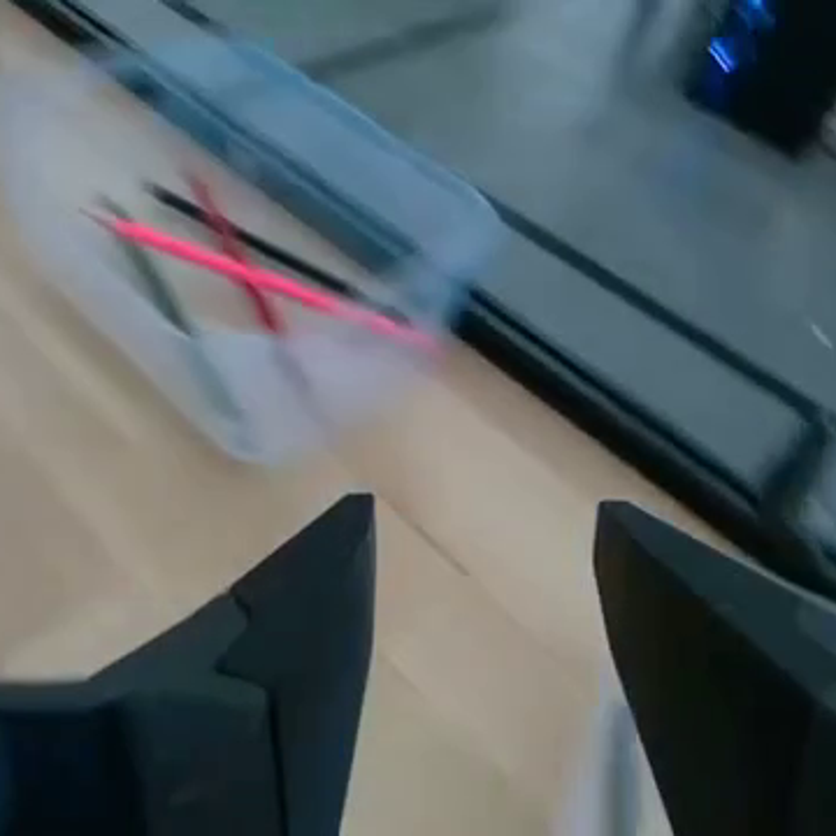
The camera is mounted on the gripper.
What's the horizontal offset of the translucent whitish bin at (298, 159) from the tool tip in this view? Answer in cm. With respect to the gripper tips, the lateral displacement of the translucent whitish bin at (298, 159) is 7.0 centimeters left.
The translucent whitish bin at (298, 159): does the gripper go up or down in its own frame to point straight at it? For pointing at the translucent whitish bin at (298, 159), the required vertical shift in the gripper's own frame is up.
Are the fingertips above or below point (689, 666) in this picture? In the picture, the fingertips are above point (689, 666).
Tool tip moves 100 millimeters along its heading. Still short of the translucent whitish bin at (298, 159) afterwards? yes
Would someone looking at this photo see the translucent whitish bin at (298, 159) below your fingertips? No.
